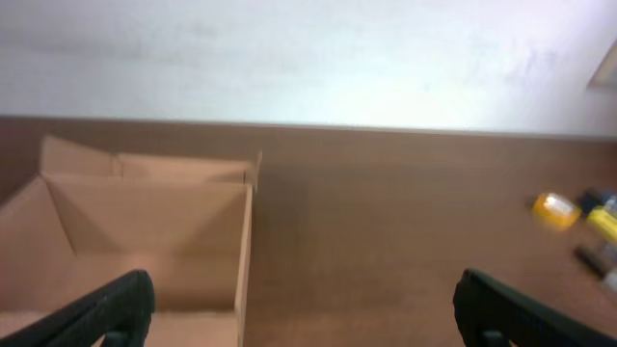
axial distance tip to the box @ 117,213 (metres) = 0.19
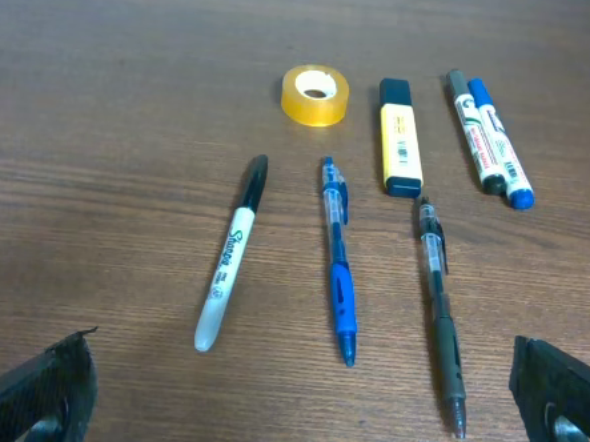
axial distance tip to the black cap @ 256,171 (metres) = 0.20
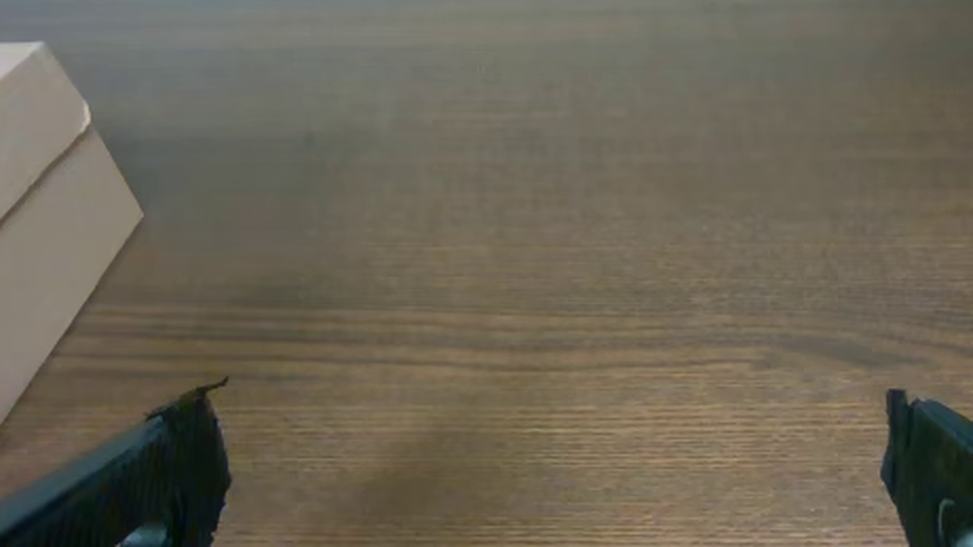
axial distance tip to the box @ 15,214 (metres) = 0.16
